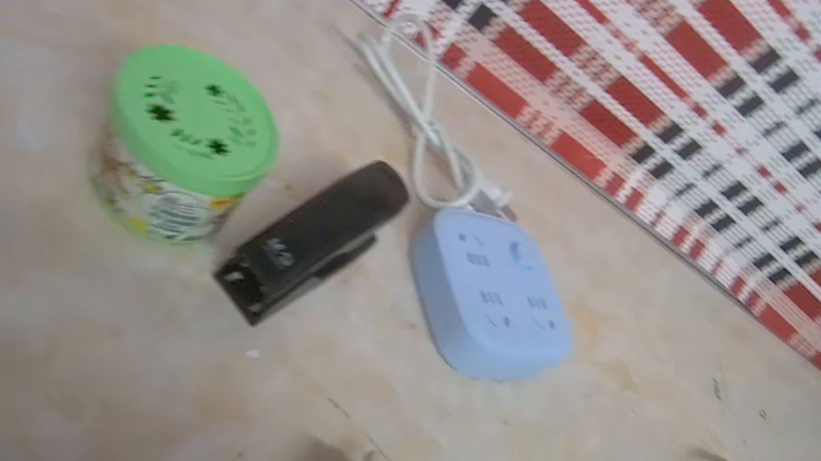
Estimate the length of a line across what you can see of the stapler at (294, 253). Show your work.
Actual size ≈ 10.6 cm
Endpoints: (228, 297), (404, 183)
Apparent size = √((404 - 228)² + (297 - 183)²) = 210 px
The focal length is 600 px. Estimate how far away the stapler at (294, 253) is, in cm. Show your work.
Distance from the camera = focal length × actual size / apparent size = 600 × 10.6 / 210 = 30.3 cm
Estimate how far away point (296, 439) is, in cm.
26.7
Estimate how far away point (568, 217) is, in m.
0.534
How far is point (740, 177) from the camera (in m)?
0.651
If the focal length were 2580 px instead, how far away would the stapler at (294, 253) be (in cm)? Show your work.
Distance from the camera = focal length × actual size / apparent size = 2580 × 10.6 / 210 = 130.2 cm
